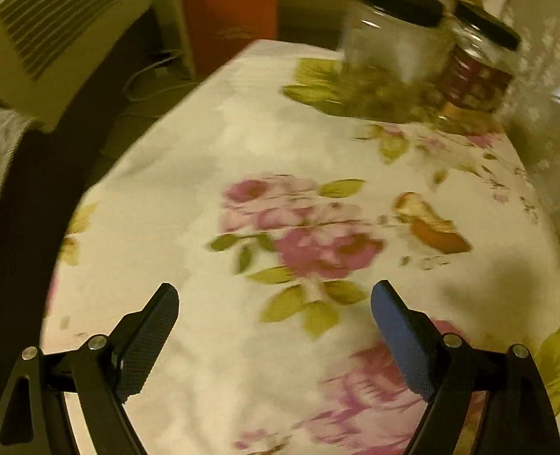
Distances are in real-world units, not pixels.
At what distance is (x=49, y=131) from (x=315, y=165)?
1.729ft

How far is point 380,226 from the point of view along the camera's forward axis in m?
0.236

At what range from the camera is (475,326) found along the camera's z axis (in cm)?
19.1

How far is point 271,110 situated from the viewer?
0.299 m

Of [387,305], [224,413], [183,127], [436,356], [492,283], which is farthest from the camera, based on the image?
[183,127]

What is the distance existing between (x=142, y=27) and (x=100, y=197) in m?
0.799

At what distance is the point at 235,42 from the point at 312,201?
2.234 feet

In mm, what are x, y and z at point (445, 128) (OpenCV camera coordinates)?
(217, -126, 287)

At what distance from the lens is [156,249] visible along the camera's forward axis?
0.733ft

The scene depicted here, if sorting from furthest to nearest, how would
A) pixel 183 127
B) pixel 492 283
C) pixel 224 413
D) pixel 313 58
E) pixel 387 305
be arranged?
pixel 313 58 → pixel 183 127 → pixel 492 283 → pixel 224 413 → pixel 387 305

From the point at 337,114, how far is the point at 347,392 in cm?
28.6

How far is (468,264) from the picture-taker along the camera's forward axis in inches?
8.57

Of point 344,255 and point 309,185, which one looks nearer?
point 344,255

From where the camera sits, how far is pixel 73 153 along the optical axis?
18.71 inches

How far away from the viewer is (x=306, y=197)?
0.249 m

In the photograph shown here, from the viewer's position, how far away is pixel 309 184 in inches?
10.08

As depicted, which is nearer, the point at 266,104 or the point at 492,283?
the point at 492,283

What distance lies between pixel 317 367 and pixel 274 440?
69 millimetres

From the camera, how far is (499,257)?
219 mm

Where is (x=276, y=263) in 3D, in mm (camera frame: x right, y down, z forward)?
(-3, 29, 219)

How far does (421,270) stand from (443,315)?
47mm

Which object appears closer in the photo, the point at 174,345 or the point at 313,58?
the point at 174,345

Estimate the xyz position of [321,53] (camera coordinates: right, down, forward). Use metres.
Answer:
(0.065, -0.263, 0.346)
